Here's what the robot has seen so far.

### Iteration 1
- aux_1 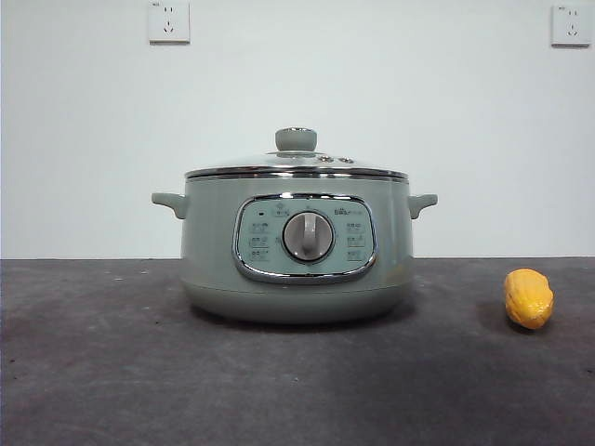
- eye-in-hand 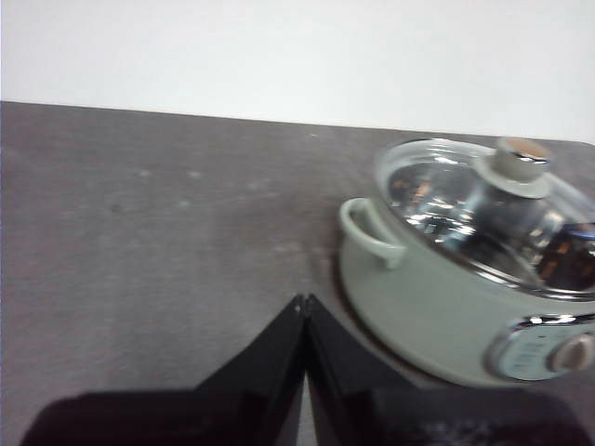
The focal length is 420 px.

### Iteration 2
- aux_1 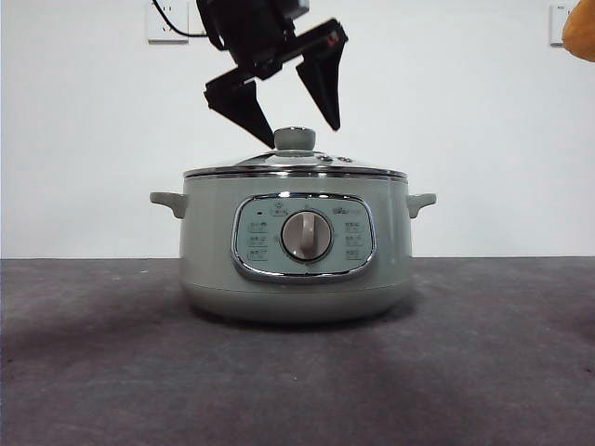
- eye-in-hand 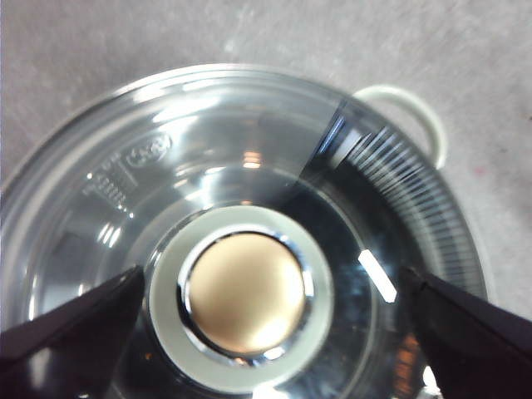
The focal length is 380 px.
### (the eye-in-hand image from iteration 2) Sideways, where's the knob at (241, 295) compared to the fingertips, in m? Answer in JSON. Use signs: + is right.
{"right_m": -0.010}

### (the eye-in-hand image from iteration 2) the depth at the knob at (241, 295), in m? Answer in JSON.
{"answer_m": 0.129}

